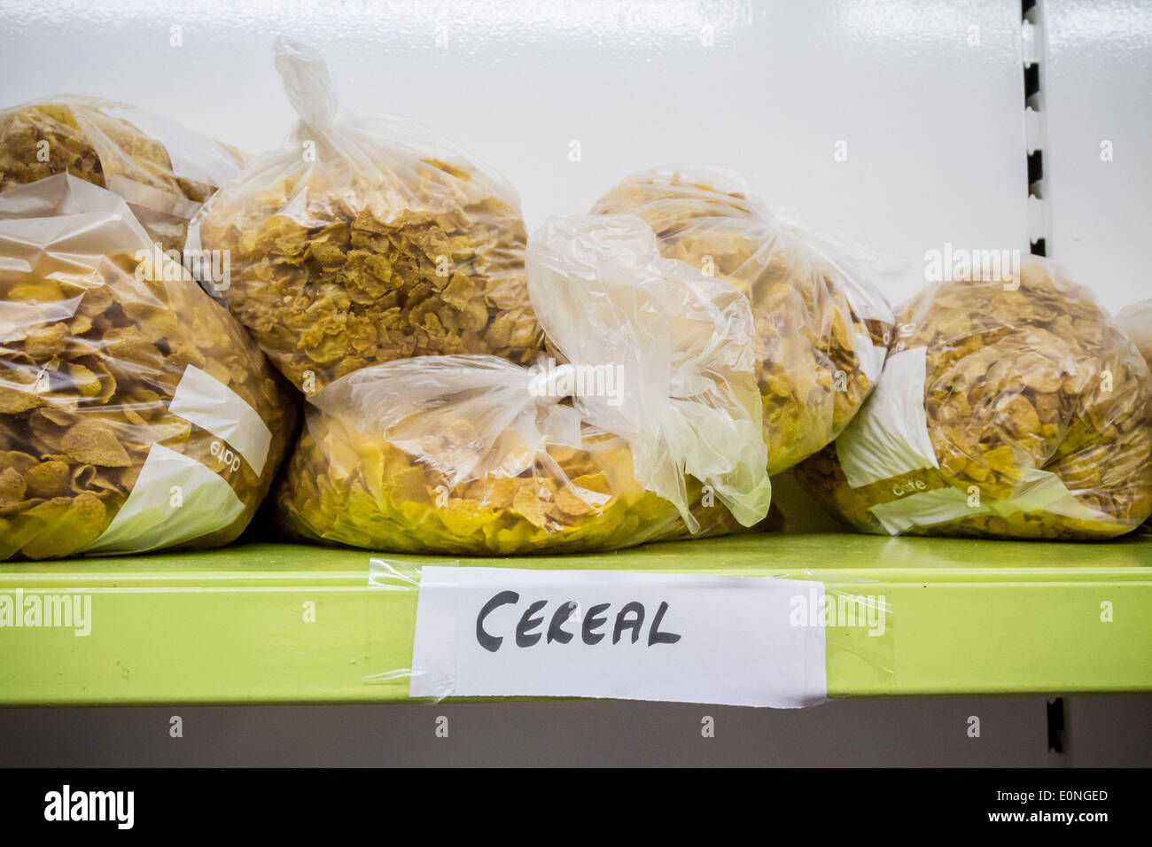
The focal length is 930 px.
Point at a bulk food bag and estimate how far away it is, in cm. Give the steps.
Pixel: (552, 420)
Opposite edges: (279, 506), (752, 357)
Apparent size = sqrt((752 - 279)**2 + (506 - 357)**2) = 496 px
Physical size ~ 25.2 cm
Distance = focal length * physical size / apparent size = 930 * 25.2 / 496 = 47.2 cm
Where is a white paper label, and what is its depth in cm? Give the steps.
Pixel: (617, 639)
Opposite edges: (416, 628), (824, 646)
Apparent size = sqrt((824 - 416)**2 + (646 - 628)**2) = 408 px
Physical size ~ 17.6 cm
Distance = focal length * physical size / apparent size = 930 * 17.6 / 408 = 40.1 cm
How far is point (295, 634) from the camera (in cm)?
38.7
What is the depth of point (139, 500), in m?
0.440
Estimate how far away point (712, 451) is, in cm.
45.8
